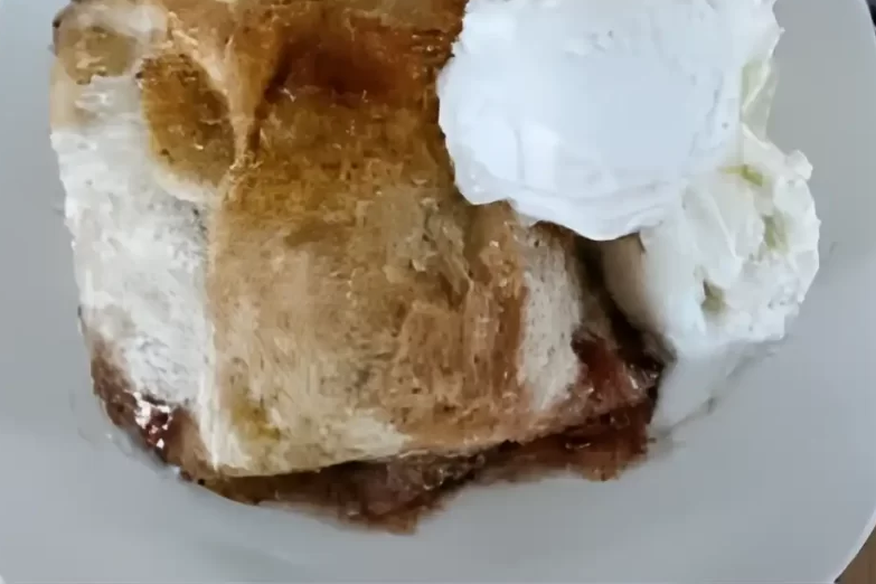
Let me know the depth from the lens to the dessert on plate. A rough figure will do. 267 millimetres.
